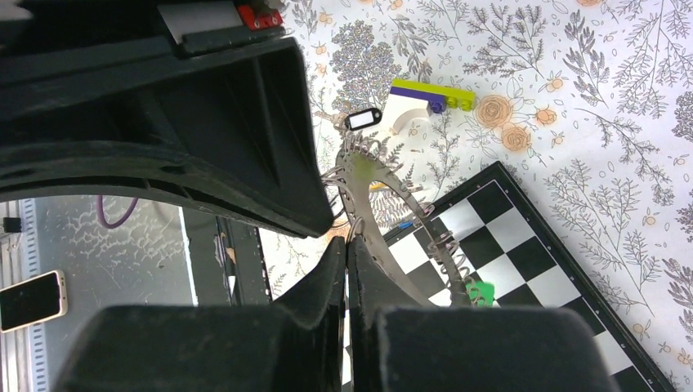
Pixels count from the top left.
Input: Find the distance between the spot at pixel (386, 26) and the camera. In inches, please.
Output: Roughly 18 inches.
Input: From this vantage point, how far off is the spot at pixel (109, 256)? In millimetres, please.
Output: I'd say 584 millimetres.
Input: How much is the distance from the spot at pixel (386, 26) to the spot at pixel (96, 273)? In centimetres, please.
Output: About 60 centimetres, straight-line.
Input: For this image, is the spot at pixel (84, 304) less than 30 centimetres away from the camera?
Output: no
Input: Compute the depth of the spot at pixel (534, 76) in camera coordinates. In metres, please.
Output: About 0.40 metres from the camera.
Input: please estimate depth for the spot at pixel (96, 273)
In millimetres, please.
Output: Its depth is about 590 millimetres.
